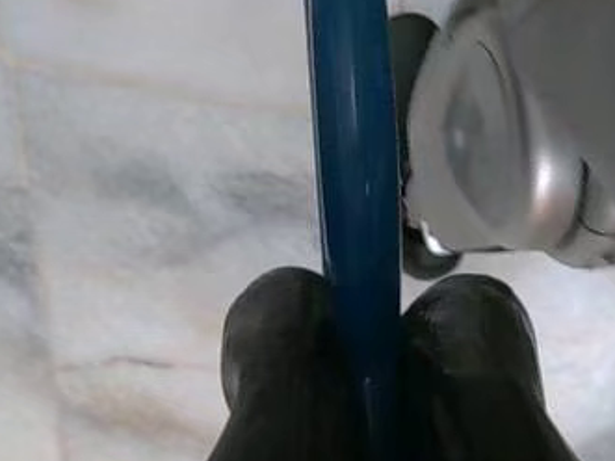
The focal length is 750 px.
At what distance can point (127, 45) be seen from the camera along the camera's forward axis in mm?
550

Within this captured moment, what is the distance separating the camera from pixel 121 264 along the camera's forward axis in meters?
0.58

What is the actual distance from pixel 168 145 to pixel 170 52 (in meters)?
0.07

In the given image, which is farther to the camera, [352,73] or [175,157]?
[175,157]

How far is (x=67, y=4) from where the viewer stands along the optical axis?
547 mm

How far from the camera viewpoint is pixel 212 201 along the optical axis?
22.53 inches

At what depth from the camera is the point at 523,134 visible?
0.21m

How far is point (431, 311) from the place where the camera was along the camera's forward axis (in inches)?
3.63

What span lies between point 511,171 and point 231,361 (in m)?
0.15

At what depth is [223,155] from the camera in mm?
564

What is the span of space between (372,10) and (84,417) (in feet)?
1.91

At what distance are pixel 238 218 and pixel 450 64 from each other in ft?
1.08

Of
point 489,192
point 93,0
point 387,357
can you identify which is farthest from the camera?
point 93,0

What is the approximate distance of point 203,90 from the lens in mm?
555

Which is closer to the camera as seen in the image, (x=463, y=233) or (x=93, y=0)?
(x=463, y=233)

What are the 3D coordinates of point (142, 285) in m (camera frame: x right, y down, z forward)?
(-0.129, 0.044, 0.588)

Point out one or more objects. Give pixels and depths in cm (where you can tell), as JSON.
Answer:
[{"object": "blue hanger", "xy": [344, 136]}, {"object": "marble floor", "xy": [82, 227], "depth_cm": 58.0}]

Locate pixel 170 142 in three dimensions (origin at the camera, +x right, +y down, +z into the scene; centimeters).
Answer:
(-10.1, -6.4, 56.4)
